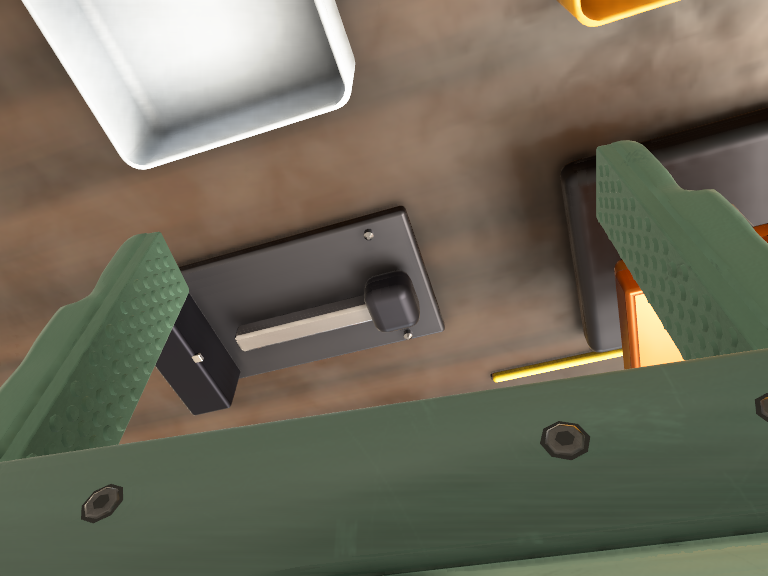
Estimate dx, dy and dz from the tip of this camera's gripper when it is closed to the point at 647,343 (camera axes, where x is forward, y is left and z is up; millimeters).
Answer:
(107, -119, -41)

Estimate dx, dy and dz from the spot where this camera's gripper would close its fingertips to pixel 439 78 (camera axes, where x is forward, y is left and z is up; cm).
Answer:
(15.5, -3.1, 9.3)

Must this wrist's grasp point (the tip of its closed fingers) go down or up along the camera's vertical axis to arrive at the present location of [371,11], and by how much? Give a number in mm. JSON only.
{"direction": "up", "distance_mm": 119}

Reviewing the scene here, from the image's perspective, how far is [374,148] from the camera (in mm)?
331

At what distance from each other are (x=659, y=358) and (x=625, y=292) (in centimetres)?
5.7

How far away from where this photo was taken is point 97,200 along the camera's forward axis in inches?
13.85

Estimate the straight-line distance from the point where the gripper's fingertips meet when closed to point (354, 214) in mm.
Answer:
207

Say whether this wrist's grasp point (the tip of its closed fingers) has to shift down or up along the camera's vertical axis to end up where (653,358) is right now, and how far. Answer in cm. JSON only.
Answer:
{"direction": "down", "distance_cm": 4.9}

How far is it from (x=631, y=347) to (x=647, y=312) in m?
0.017

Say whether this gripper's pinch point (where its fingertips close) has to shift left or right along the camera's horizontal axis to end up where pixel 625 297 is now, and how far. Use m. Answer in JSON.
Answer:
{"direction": "right", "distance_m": 0.096}

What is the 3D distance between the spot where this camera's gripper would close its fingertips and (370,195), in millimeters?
201

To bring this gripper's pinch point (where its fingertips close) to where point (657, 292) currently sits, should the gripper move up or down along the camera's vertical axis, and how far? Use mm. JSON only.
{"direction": "down", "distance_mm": 18}

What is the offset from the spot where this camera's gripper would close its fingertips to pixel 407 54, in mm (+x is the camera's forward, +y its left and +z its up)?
(148, -14, 103)

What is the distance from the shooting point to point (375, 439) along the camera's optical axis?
2.51 inches

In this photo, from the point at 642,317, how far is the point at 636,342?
0.015 metres

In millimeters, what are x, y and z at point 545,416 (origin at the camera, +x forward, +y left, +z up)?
(62, -17, -14)

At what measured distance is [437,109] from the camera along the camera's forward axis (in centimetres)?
31.7

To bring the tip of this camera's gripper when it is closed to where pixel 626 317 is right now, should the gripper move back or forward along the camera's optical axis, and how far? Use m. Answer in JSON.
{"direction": "forward", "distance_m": 0.083}

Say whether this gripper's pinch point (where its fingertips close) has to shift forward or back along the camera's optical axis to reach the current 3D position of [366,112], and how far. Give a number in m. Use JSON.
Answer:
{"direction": "forward", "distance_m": 0.166}

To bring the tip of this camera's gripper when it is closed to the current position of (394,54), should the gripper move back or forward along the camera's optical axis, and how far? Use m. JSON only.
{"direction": "forward", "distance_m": 0.148}
